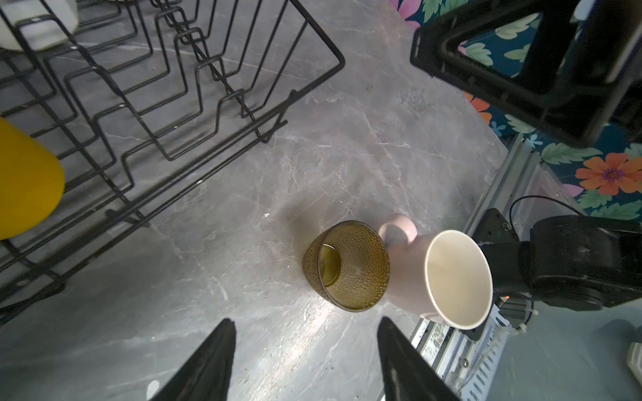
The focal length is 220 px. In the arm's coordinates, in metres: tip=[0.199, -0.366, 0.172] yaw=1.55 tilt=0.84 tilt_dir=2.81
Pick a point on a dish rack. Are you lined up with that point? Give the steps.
Dish rack: pixel (130, 84)
Going straight down, the gripper lands at: (261, 300)
Error right in the image ≈ -0.154 m
Error up in the image ≈ 0.206 m
Image right, in the arm's axes = (cos(yaw), sin(yaw)) = (cos(1.55), sin(1.55)) = (0.021, 1.000)
Image up, in the arm's axes = (-sin(yaw), cos(yaw)) = (-1.000, 0.021)
Move = error right * image right + error up * image up = -0.154 * (0.021, 1.000) + 0.206 * (-1.000, 0.021) = (-0.209, -0.150) m
Target = tip + move = (0.199, -0.366) + (-0.209, -0.150) = (-0.010, -0.516) m
Distance to move = sqrt((-0.209)^2 + (-0.150)^2) = 0.257 m
Lined up (within 0.02 m)? 0.257 >= 0.02, so no
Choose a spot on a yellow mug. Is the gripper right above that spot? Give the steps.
Yellow mug: pixel (45, 178)
Going straight down, the gripper lands at: (261, 300)
Error right in the image ≈ -0.180 m
Error up in the image ≈ 0.090 m
Image right, in the arm's axes = (cos(yaw), sin(yaw)) = (cos(1.55), sin(1.55)) = (0.021, 1.000)
Image up, in the arm's axes = (-sin(yaw), cos(yaw)) = (-1.000, 0.021)
Move = error right * image right + error up * image up = -0.180 * (0.021, 1.000) + 0.090 * (-1.000, 0.021) = (-0.094, -0.178) m
Target = tip + move = (0.199, -0.366) + (-0.094, -0.178) = (0.105, -0.544) m
Distance to move = sqrt((-0.094)^2 + (-0.178)^2) = 0.201 m
Lined up (within 0.02 m)? 0.201 >= 0.02, so no
